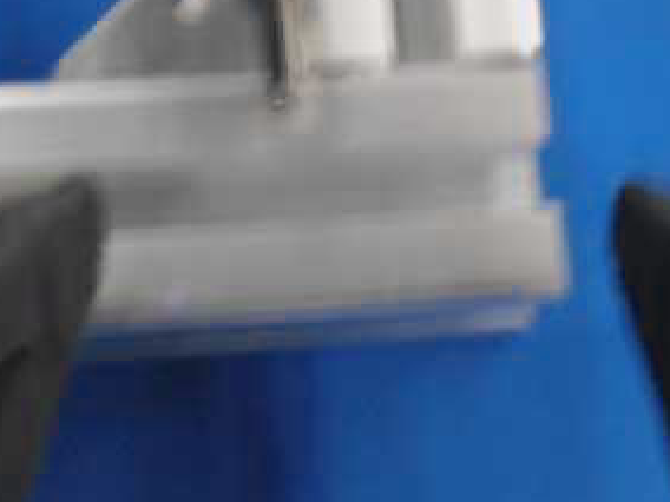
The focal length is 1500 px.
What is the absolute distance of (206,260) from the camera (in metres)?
0.166

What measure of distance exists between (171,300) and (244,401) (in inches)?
1.40

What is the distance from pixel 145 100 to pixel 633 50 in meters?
0.081

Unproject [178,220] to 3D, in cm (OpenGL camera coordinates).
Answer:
(-1.8, 0.3, -17.0)

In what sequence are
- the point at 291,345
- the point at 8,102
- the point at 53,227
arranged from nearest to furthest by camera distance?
the point at 53,227, the point at 8,102, the point at 291,345

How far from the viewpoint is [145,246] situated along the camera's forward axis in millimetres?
166

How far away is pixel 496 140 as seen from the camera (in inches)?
6.58

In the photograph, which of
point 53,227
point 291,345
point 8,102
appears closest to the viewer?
point 53,227

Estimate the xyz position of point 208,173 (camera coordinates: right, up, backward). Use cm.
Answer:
(-1.4, 0.9, -16.8)

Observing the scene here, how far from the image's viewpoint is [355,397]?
19.9cm

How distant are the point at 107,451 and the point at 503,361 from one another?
5.3cm

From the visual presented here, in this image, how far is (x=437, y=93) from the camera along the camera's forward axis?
0.166 metres

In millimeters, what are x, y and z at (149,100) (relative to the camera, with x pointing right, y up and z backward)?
(-20, 17, -165)

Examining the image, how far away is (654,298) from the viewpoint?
0.141 metres

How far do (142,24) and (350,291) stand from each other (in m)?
0.045

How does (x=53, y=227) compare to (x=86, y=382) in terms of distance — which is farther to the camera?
(x=86, y=382)

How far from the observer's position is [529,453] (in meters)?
0.200

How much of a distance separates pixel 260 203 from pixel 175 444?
41mm

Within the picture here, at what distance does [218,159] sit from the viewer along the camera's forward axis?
167mm

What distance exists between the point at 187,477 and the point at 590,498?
0.053 metres

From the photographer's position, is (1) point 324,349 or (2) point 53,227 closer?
(2) point 53,227

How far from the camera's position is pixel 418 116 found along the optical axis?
166 millimetres

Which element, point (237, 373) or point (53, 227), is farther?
point (237, 373)
